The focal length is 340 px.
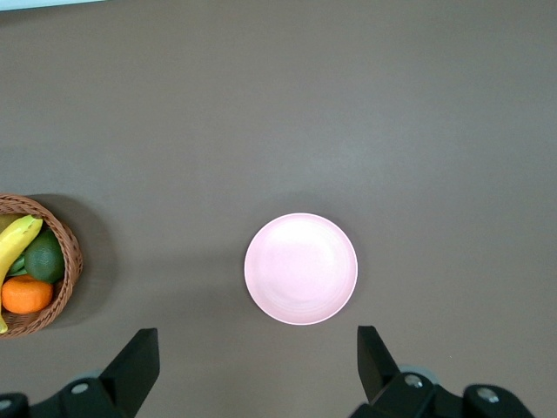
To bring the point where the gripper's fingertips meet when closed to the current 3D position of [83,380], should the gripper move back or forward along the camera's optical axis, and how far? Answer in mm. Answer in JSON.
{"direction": "back", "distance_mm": 57}

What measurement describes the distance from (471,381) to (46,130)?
2.974 ft

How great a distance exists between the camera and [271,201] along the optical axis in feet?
1.99

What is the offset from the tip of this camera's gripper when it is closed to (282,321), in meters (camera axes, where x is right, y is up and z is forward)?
(0.014, -0.144, 0.452)

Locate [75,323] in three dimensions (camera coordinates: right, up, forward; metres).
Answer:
(-0.388, -0.213, 0.630)

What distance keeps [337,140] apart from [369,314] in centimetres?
31.9

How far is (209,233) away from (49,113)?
0.37 m

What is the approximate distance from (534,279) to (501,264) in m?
0.07

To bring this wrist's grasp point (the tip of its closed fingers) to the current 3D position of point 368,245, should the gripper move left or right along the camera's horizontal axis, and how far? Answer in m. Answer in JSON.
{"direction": "right", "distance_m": 0.168}

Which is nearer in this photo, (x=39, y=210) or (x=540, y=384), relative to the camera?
(x=39, y=210)

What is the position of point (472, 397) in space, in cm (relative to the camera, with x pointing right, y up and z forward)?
(5.4, -5.3, 9.5)

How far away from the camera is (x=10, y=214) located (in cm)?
56.9

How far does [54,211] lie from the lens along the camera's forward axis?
24.43 inches

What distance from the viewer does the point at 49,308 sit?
22.21 inches

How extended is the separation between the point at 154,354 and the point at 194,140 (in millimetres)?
507

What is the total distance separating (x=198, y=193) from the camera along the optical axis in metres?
0.61

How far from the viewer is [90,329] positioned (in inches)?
24.78

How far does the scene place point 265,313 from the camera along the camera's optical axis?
616 millimetres

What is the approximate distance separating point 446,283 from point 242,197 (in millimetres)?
398

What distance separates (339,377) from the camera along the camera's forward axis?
61.7 cm

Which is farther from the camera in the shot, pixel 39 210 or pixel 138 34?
pixel 138 34

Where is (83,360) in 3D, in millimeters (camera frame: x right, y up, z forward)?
(-373, -286, 633)

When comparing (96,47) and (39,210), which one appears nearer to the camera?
(39,210)

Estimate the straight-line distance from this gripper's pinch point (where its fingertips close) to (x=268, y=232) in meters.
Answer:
0.43

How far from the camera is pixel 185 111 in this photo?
0.60m
